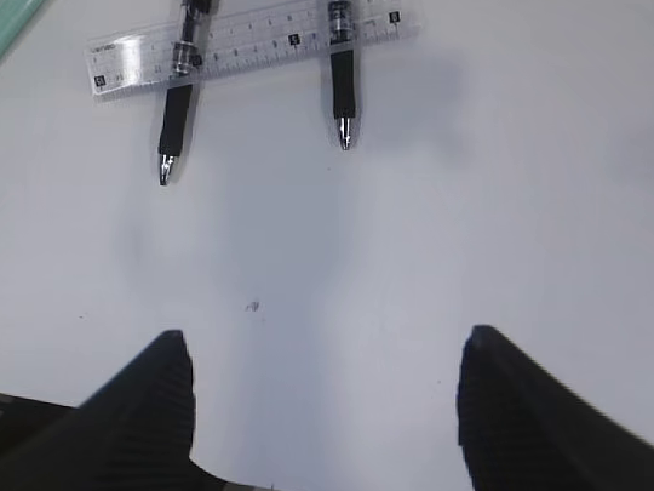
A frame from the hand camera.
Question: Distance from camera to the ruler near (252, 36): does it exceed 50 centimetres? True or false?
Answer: false

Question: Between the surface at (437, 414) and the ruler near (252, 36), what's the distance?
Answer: ~21.6 centimetres

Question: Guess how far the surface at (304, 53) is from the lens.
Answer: ~29.0 centimetres

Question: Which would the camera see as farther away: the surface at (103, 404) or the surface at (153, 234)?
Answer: the surface at (153, 234)

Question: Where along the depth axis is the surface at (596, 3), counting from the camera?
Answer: ~28.8 centimetres

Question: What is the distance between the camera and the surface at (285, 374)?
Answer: ~32.1 centimetres

